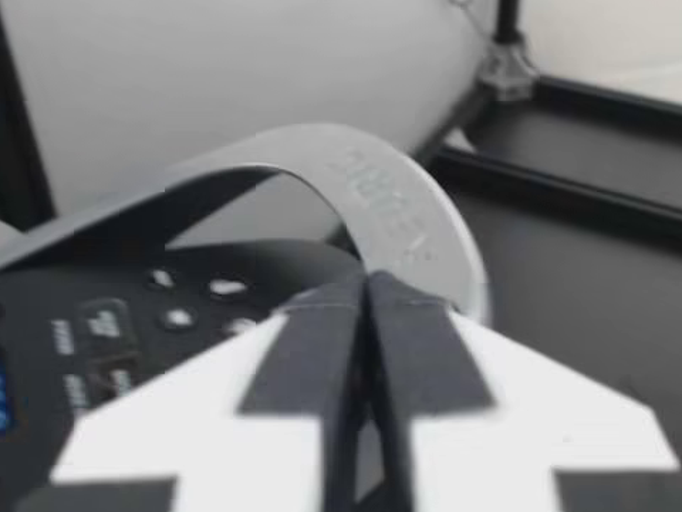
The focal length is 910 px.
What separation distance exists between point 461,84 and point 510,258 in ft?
0.747

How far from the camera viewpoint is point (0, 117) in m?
0.386

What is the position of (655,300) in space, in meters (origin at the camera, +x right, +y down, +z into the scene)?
(0.204, 0.029, 0.581)

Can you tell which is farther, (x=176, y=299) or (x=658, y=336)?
(x=658, y=336)

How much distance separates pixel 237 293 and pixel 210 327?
0.012 m

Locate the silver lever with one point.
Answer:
(375, 189)

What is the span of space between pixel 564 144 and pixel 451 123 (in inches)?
3.76

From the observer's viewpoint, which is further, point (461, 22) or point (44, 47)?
point (461, 22)

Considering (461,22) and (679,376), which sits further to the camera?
(461,22)

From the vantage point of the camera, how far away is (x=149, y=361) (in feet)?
0.625

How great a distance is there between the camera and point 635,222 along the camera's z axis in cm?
64.6

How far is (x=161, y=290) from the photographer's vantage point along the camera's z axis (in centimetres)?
21.0

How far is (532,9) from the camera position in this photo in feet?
2.785

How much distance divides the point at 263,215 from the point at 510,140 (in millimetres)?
240

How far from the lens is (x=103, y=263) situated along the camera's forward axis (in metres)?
0.218

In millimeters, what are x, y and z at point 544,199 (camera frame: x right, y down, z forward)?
(152, -42, 674)

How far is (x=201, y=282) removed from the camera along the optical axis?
21.2 cm

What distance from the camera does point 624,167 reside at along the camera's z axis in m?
0.694
